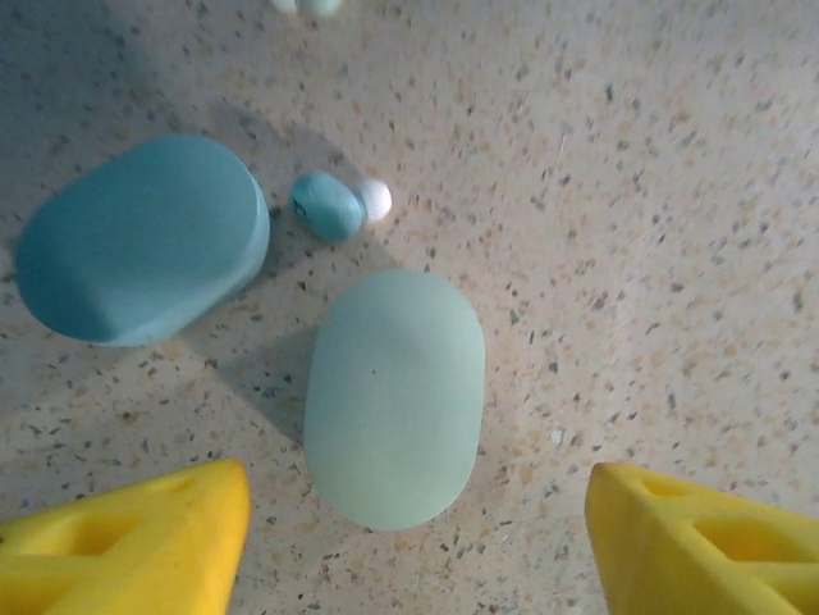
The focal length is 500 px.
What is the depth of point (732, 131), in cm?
15.8
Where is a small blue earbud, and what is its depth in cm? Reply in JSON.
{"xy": [330, 205], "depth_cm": 13.0}
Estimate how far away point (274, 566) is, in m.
0.128
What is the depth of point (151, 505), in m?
0.072
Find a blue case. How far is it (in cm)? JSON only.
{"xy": [141, 241], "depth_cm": 11.3}
